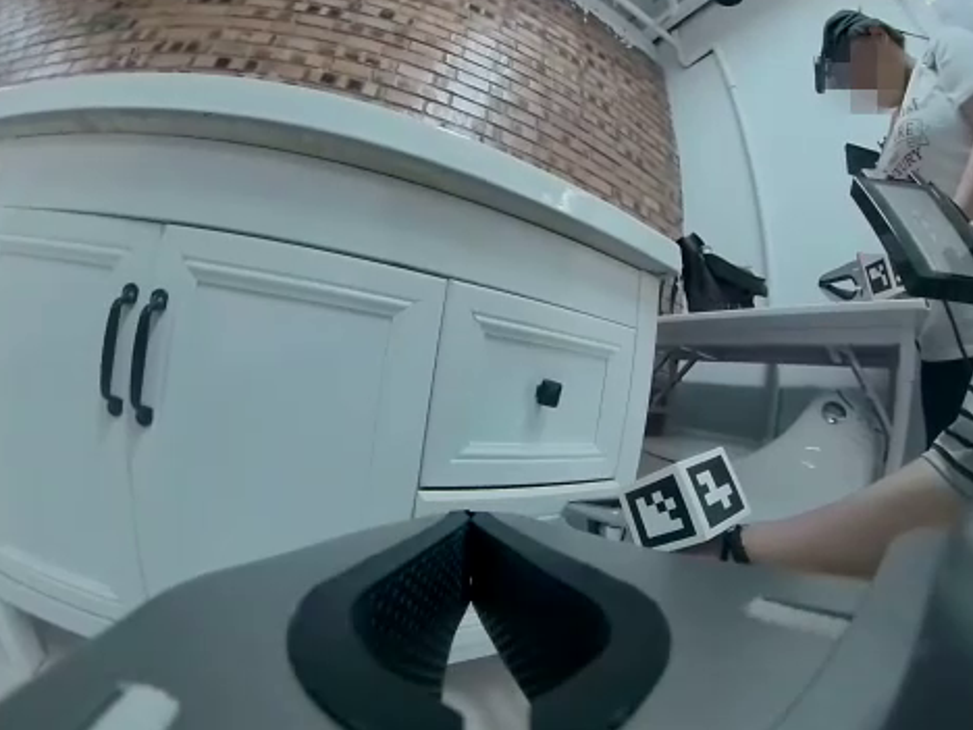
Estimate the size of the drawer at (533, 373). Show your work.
Actual span ~ 21.7 cm
Edge pixels: (517, 484), (544, 303)
Apparent span = sqrt((544 - 517)**2 + (484 - 303)**2) = 183 px
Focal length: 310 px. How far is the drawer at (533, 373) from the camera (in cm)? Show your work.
Distance = focal length * actual span / apparent span = 310 * 21.7 / 183 = 36.8 cm
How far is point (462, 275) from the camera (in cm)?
32.7
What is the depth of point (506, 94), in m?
0.862
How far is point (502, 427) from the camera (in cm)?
34.9
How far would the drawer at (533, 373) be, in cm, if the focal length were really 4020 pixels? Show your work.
Distance = focal length * actual span / apparent span = 4020 * 21.7 / 183 = 476.7 cm
